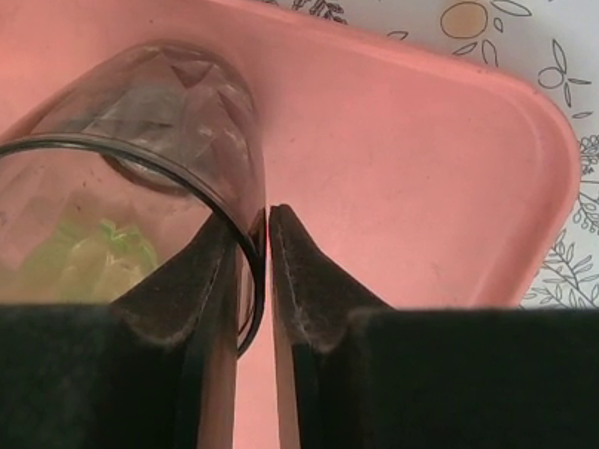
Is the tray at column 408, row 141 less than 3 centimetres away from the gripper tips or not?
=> no
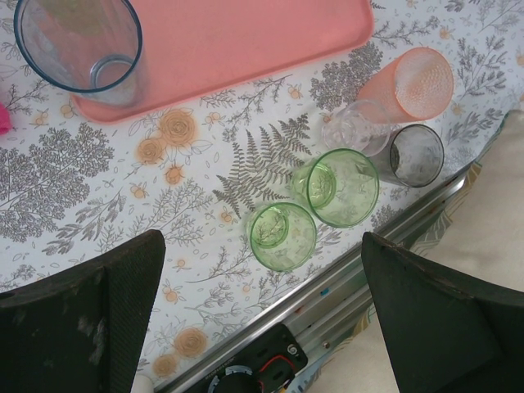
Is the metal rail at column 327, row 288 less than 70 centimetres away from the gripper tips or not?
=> yes
